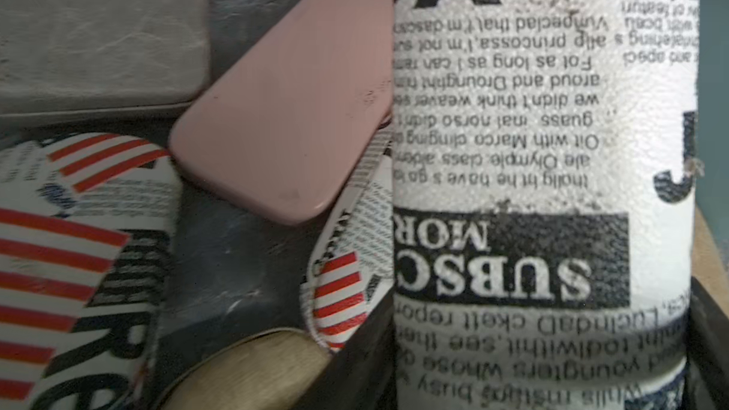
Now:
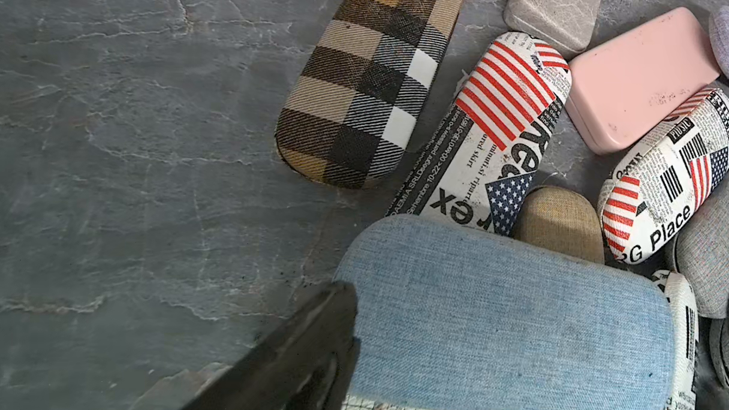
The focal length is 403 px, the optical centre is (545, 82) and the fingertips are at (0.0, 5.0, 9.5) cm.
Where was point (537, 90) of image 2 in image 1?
[71, 254]
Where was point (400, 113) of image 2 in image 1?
out of view
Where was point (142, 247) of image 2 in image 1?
out of view
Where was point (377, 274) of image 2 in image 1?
out of view
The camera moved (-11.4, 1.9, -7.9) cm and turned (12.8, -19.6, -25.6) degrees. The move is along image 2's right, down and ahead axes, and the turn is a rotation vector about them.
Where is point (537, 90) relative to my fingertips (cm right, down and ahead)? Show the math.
Same point in image 1: (71, 254)
Lens distortion: small
Without the rotation = (71, 254) rotated by (-12.8, 19.6, 25.6) degrees = (260, 147)
Disparity in x = 260 − 537 = -277 px
Pixels from centre = 260 − 545 = -285 px
Depth = (focal length × move right − pixels from centre × move ahead) / disparity = (403 × (-11.4) − (-285) × (-7.9)) / (-277) = (-4594.2 − 2251.5) / (-277) = -6845.7 / (-277) = 24.7 cm
Right of the camera = (x − centre x) × depth / focal length = (537 − 545) × 24.7 / 403 = -0.5 cm
Down from the camera = (y − centre y) × depth / focal length = (90 − 82) × 24.7 / 403 = 0.5 cm
Offset = (right, down, depth) − fingertips = (-0.5, 0.5, 24.7) − (0.0, 5.0, 9.5) = (-0.5, -4.5, 15.2) cm
Between the fingers? no
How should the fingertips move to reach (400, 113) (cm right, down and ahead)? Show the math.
Same point in image 1: out of view, so can't triangulate
Depth ≈ 20.4 cm
Right of the camera = (x − centre x) × depth / focal length = (400 − 545) × 20.4 / 403 = -7.3 cm
Down from the camera = (y − centre y) × depth / focal length = (113 − 82) × 20.4 / 403 = 1.6 cm
Offset = (right, down, depth) − fingertips = (-7.3, 1.6, 20.4) − (0.0, 5.0, 9.5) = (-7.3, -3.4, 10.9) cm
Between the fingers? no
